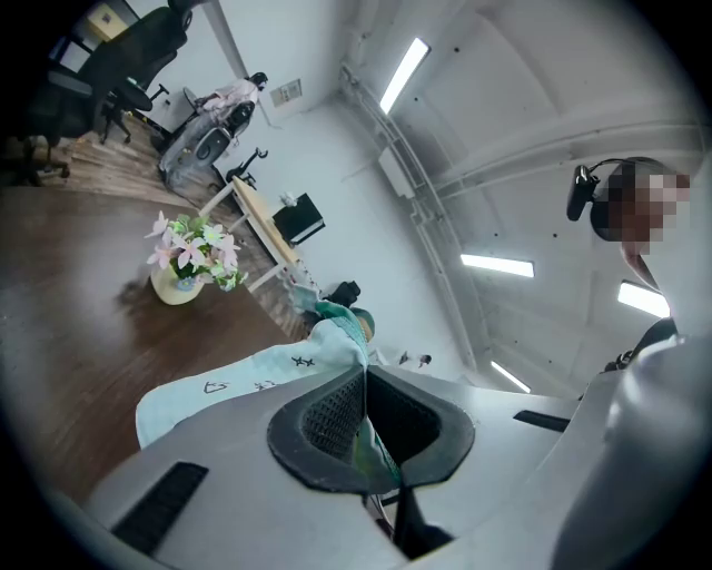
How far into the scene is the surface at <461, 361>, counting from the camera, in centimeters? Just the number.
479.3
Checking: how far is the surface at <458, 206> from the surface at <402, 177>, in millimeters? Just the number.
1259
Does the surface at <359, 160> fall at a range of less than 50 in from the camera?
no
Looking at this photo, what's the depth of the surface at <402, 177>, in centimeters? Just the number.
271.2
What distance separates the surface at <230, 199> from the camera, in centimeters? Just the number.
258.3
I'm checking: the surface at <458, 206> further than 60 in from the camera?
yes
